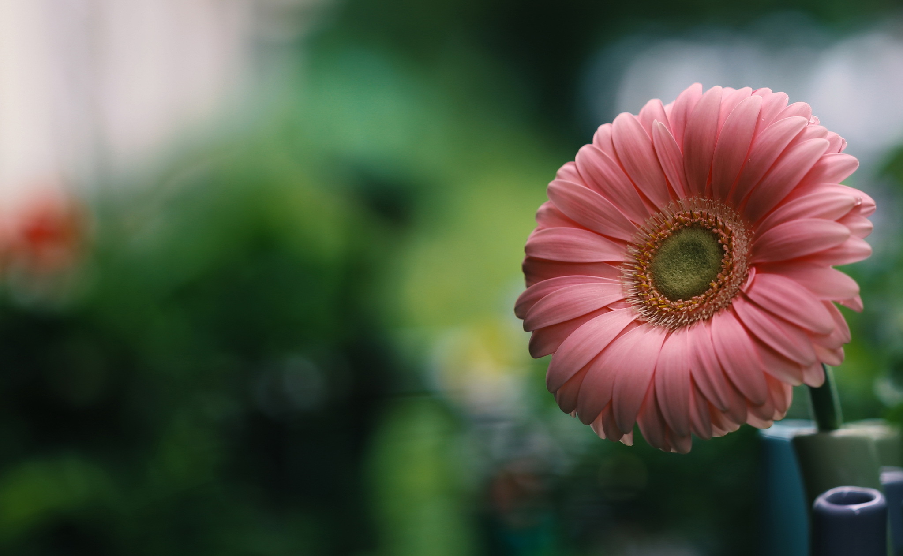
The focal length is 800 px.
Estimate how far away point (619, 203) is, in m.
0.217
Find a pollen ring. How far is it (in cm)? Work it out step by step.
Pixel: (687, 262)
Edge pixels: (640, 316), (734, 210)
Size in the image = √((734 - 640)² + (316 - 210)²) = 142 px
Actual size ≈ 3.7 cm
Depth = focal length · actual size / size in the image = 800 · 3.7 / 142 = 20.8 cm
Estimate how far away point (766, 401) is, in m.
0.177
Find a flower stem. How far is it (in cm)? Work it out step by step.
Pixel: (826, 404)
Edge pixels: (824, 365), (826, 431)
Size in the image = √((826 - 824)² + (431 - 365)²) = 66 px
Actual size ≈ 1.8 cm
Depth = focal length · actual size / size in the image = 800 · 1.8 / 66 = 21.8 cm
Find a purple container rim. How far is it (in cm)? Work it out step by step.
Pixel: (853, 489)
Edge pixels: (815, 498), (883, 497)
Size in the image = √((883 - 815)² + (498 - 497)²) = 68 px
Actual size ≈ 1.8 cm
Depth = focal length · actual size / size in the image = 800 · 1.8 / 68 = 21.2 cm
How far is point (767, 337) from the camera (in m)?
0.177
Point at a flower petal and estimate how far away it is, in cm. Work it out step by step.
Pixel: (701, 141)
Edge pixels: (692, 195), (713, 87)
Size in the image = √((713 - 692)² + (195 - 87)²) = 110 px
Actual size ≈ 2.7 cm
Depth = focal length · actual size / size in the image = 800 · 2.7 / 110 = 19.6 cm
